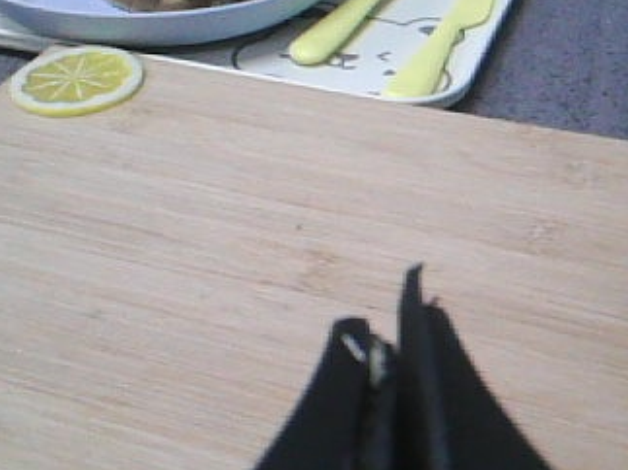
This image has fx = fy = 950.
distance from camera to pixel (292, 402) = 0.294 m
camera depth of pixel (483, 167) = 0.376 m
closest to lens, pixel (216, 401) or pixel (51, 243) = Pixel (216, 401)
